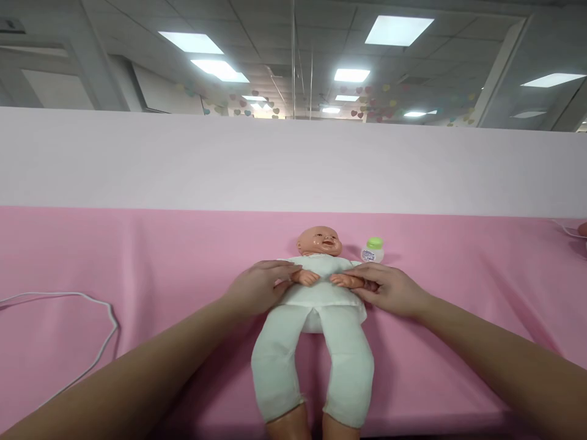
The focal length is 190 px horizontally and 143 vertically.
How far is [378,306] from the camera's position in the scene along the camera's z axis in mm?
311

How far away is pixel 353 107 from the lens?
4.360 metres

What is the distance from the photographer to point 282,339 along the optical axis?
0.283m

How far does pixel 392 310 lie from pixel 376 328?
0.240 ft

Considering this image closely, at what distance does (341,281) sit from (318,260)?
108 mm

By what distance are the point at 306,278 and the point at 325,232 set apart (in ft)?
0.555

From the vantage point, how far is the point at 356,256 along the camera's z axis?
537 mm

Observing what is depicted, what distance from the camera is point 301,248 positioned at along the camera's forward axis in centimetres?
49.0

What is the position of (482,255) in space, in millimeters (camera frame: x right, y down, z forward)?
(569, 141, 513)

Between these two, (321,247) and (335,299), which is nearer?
(335,299)

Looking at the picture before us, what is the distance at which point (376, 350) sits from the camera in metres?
0.298

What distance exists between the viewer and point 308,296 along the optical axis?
34.5cm

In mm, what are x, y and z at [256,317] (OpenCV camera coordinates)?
(-55, 201, 314)

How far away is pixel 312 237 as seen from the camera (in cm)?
48.2

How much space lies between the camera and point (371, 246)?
480 mm

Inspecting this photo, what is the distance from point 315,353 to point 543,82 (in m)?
2.980

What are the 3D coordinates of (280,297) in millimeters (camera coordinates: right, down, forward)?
(-21, 186, 360)

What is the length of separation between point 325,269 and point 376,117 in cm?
231.9

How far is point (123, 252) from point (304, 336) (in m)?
0.605
